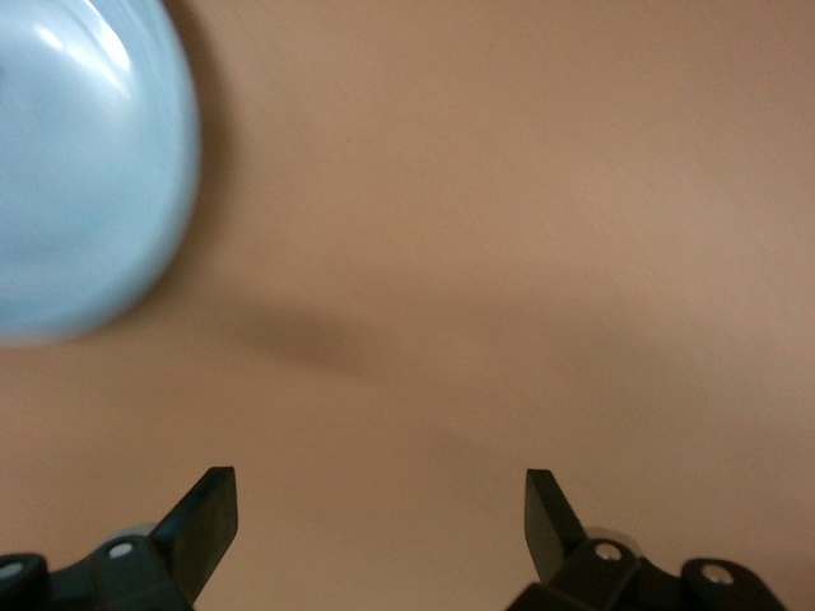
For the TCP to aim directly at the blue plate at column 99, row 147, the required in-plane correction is 14 centimetres to the left and 13 centimetres up.
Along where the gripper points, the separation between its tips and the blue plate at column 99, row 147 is 8 centimetres.
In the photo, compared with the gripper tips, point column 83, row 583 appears lower.
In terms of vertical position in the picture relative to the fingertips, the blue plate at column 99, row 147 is further up.
